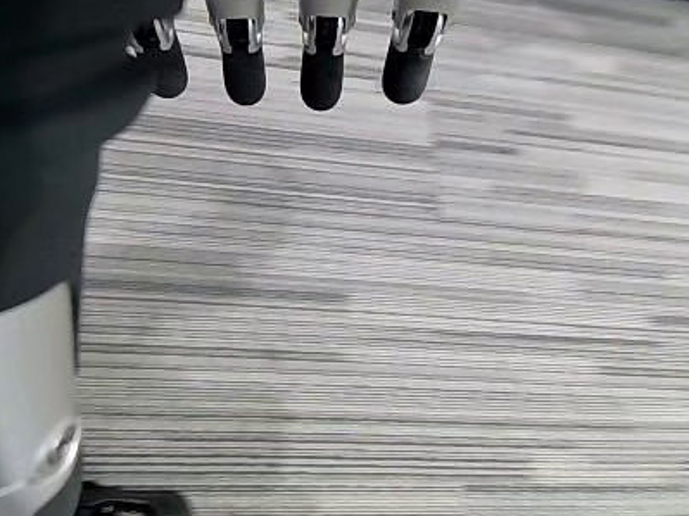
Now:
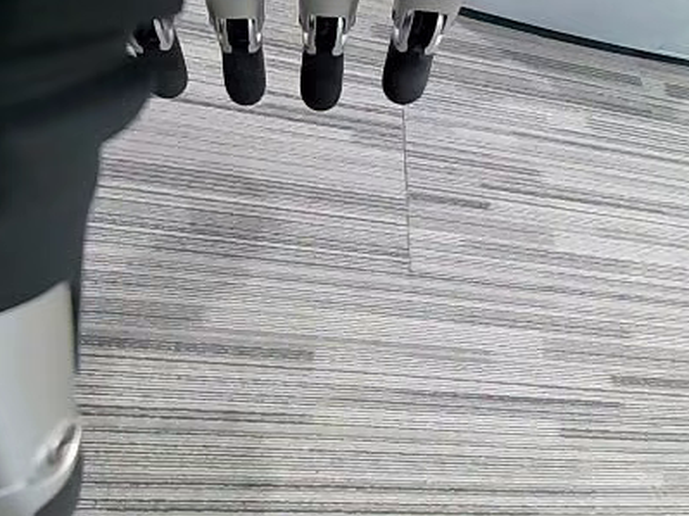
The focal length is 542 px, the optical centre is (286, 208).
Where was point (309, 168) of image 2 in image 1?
[334, 119]
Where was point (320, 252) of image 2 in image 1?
[349, 200]
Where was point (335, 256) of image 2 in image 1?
[364, 203]
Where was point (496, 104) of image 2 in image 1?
[521, 50]
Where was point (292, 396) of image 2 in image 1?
[331, 336]
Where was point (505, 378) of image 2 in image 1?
[540, 318]
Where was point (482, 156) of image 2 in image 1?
[509, 102]
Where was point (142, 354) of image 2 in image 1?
[185, 298]
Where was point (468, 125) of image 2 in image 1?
[493, 72]
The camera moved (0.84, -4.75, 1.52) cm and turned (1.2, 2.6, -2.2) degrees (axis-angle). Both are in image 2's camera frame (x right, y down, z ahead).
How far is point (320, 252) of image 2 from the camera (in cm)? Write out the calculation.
Match in image 1: (349, 200)
Lens distortion: small
Without the rotation = (349, 200) rotated by (-1.2, -2.6, 2.2) degrees = (324, 213)
Disparity in y = 213 − 252 = -39 px
Pixels from centre = 213 − 208 = 5 px
Depth = (focal length × move down − pixels from centre × move ahead) / disparity = (542 × (-4.75) − 5 × 1.52) / (-39) = (-2574.5 − 7.6) / (-39) = -2582.1 / (-39) = 66.2 cm
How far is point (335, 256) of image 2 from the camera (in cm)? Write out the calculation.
Match in image 1: (364, 203)
Lens distortion: small
Without the rotation = (364, 203) rotated by (-1.2, -2.6, 2.2) degrees = (339, 217)
Disparity in y = 217 − 256 = -39 px
Pixels from centre = 217 − 208 = 9 px
Depth = (focal length × move down − pixels from centre × move ahead) / disparity = (542 × (-4.75) − 9 × 1.52) / (-39) = (-2574.5 − 13.68) / (-39) = -2588.18 / (-39) = 66.4 cm
